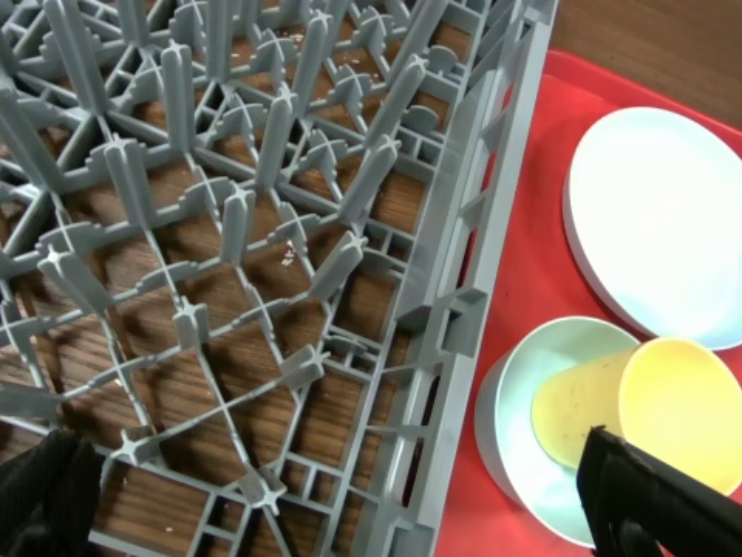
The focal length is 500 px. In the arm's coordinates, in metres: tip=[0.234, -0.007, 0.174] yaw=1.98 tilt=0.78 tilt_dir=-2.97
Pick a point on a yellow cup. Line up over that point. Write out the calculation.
Yellow cup: pixel (679, 412)
Going straight down, the gripper lands at: (257, 441)
Gap right in the picture ≈ 0.190 m
Gap up in the picture ≈ 0.014 m
Picture right, in the arm's axes = (cos(yaw), sin(yaw)) = (cos(1.98), sin(1.98)) = (-0.398, 0.917)
Picture up, in the arm's axes = (-sin(yaw), cos(yaw)) = (-0.917, -0.398)
Move = gap right × picture right + gap up × picture up = 0.190 × (-0.398, 0.917) + 0.014 × (-0.917, -0.398) = (-0.088, 0.169) m
Goal = tip + move = (0.234, -0.007) + (-0.088, 0.169) = (0.146, 0.162) m
Length of the move = √((-0.088)² + 0.169²) = 0.191 m
Already lined up (within 0.02 m)? 0.191 ≥ 0.02, so no
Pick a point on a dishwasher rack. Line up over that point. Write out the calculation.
Dishwasher rack: pixel (231, 232)
Going straight down, the gripper lands at: (257, 441)
Gap right in the picture ≈ -0.022 m
Gap up in the picture ≈ 0.092 m
Picture right, in the arm's axes = (cos(yaw), sin(yaw)) = (cos(1.98), sin(1.98)) = (-0.398, 0.917)
Picture up, in the arm's axes = (-sin(yaw), cos(yaw)) = (-0.917, -0.398)
Move = gap right × picture right + gap up × picture up = -0.022 × (-0.398, 0.917) + 0.092 × (-0.917, -0.398) = (-0.076, -0.057) m
Goal = tip + move = (0.234, -0.007) + (-0.076, -0.057) = (0.158, -0.064) m
Length of the move = √((-0.076)² + (-0.057)²) = 0.095 m
Already lined up (within 0.02 m)? 0.095 ≥ 0.02, so no
